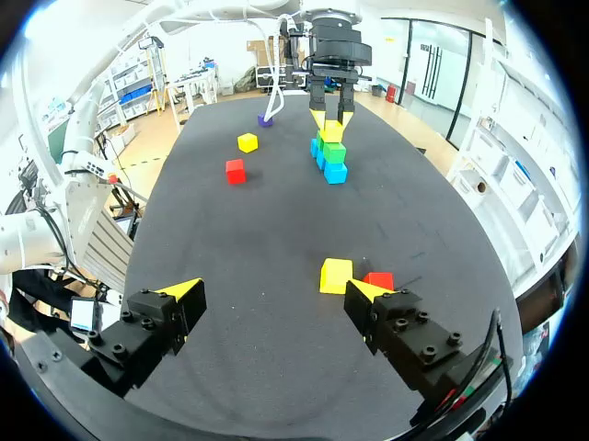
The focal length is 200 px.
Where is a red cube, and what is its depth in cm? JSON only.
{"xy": [234, 167], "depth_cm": 31.4}
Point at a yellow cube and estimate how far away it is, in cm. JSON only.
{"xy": [336, 270], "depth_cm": 19.3}
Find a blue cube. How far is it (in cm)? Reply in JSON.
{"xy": [336, 172], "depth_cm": 31.3}
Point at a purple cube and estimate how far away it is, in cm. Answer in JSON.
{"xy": [262, 123], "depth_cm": 48.4}
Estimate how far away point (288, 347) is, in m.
0.166
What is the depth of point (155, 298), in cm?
6.2
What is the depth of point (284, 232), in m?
0.264
